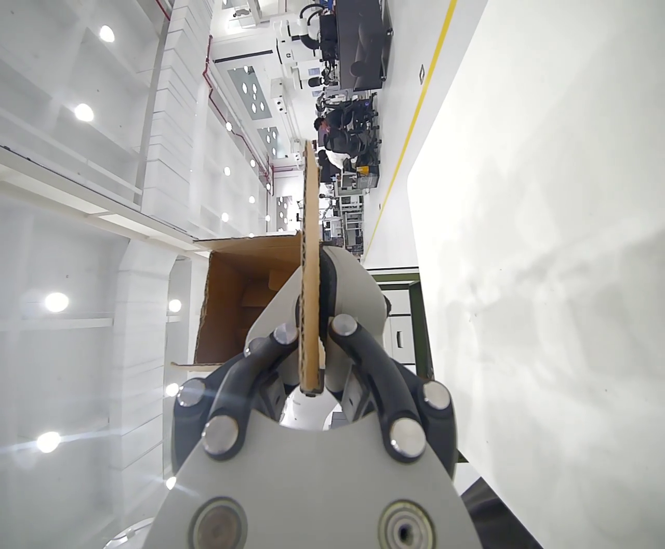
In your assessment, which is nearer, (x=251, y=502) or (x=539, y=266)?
(x=251, y=502)

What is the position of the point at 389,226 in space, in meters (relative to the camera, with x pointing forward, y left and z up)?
(3.255, -0.836, 0.473)

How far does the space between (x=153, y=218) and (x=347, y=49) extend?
384.0cm

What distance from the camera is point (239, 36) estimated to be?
4961mm

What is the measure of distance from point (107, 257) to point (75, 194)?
1.301 metres

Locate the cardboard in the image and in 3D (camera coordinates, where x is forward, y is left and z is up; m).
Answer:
(314,271), at (0.100, 0.005, -0.004)

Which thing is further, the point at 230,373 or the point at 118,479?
the point at 118,479

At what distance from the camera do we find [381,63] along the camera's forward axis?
9.135 ft

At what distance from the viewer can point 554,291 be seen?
21.2 cm

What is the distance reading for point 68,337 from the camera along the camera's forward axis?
3.160 meters

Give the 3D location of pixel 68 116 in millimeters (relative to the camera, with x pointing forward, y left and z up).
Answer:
(3020, 3467, 1962)

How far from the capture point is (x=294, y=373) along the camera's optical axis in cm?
8.7

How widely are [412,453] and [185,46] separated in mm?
6566

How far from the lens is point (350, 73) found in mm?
2764

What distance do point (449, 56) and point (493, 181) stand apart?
1.775m

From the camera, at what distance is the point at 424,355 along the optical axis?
1.146 m

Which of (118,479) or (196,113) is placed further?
(196,113)

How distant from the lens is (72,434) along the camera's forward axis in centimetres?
300.2
